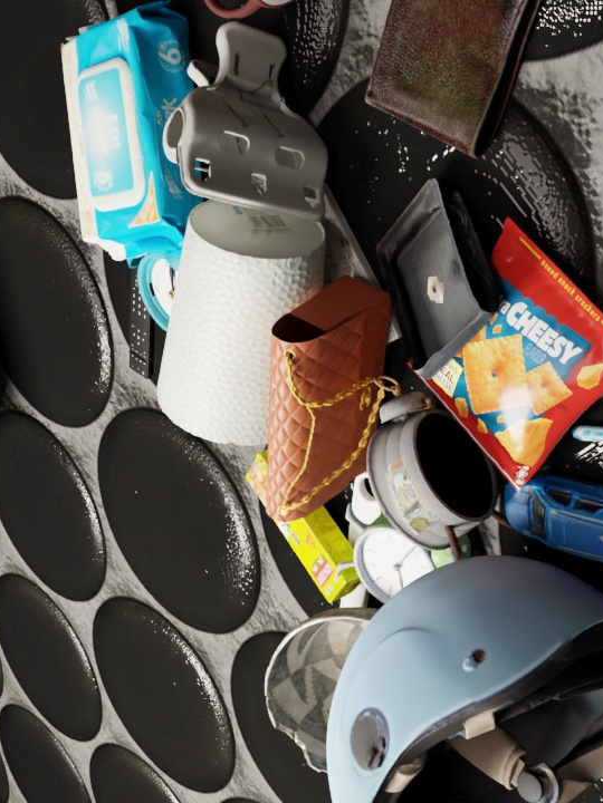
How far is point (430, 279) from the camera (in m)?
0.71
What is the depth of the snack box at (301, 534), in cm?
92.8
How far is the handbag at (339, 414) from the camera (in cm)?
79.6
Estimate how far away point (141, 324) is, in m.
1.02
